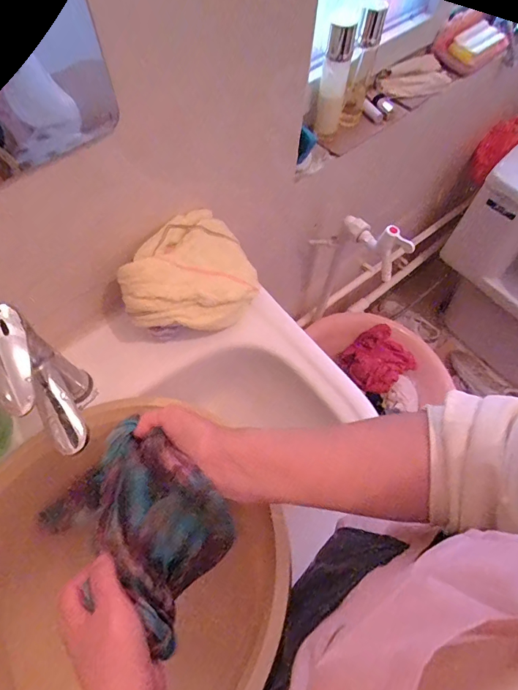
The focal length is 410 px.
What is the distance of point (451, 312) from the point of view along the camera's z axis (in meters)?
1.485

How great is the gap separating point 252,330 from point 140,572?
0.334 m

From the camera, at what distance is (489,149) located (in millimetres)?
1049

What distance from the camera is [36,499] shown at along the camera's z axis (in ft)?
1.729

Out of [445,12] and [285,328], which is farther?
[445,12]

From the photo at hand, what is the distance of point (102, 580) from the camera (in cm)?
31.1

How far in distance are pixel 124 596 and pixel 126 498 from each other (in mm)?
71

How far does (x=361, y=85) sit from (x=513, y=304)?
834 mm

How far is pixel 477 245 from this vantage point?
129.6 cm

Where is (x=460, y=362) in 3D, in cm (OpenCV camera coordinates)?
(73.3, 6.3, 150.9)

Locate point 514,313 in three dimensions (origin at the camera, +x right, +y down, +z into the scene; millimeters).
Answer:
(767, -93, 1245)

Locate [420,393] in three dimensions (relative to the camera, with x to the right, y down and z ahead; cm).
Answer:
(40.4, 12.2, 104.0)

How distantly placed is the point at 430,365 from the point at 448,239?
1.473 feet

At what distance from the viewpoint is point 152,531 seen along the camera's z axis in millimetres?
339

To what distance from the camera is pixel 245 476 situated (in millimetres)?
333

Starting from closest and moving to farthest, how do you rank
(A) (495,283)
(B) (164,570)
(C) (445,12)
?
(B) (164,570)
(C) (445,12)
(A) (495,283)

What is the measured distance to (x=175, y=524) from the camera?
343 mm

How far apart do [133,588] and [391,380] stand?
2.738ft

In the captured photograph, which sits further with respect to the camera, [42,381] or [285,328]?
[285,328]

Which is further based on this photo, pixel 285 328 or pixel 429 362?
pixel 429 362

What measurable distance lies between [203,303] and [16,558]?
1.238ft

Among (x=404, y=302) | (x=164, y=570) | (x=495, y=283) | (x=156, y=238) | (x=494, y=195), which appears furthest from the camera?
(x=404, y=302)

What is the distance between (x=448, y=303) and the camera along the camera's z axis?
57.58 inches
